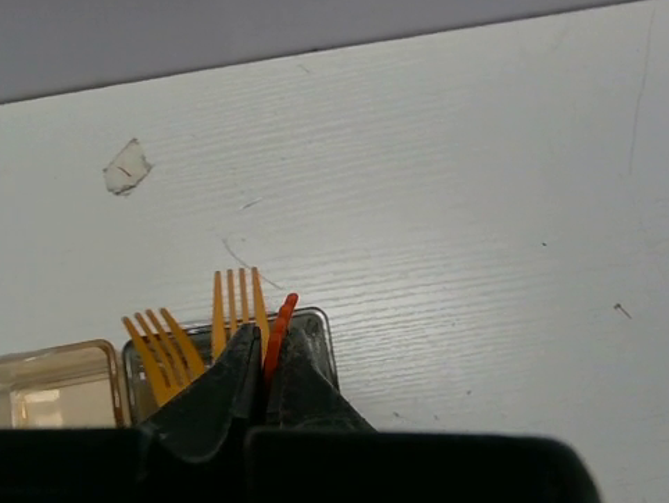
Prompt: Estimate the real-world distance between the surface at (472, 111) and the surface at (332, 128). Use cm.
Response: 7.7cm or so.

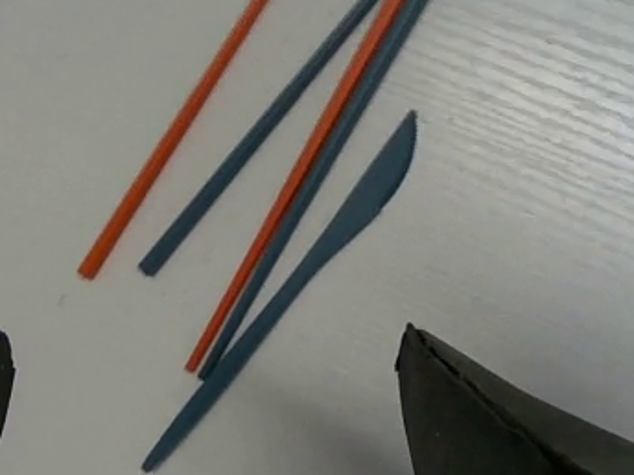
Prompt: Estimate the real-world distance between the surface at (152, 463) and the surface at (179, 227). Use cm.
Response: 10.4cm or so.

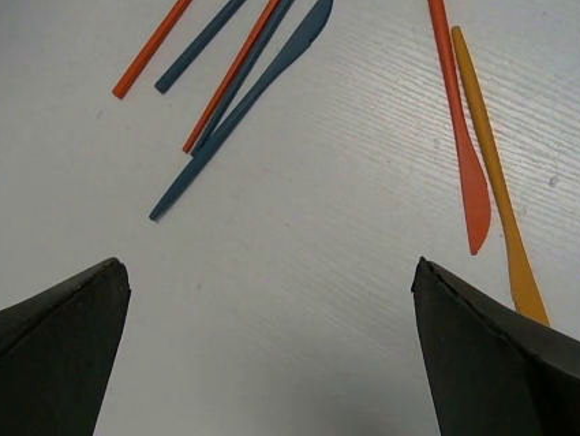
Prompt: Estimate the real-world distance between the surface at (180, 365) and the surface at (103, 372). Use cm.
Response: 22.7cm or so.

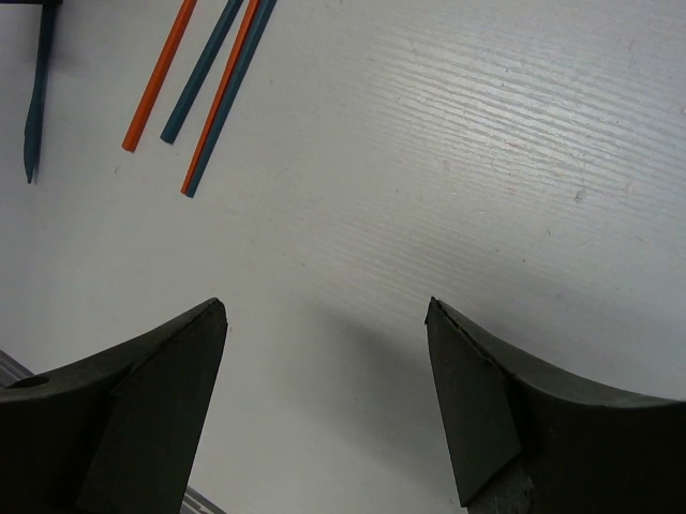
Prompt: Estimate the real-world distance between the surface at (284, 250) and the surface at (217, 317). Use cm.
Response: 12.3cm or so.

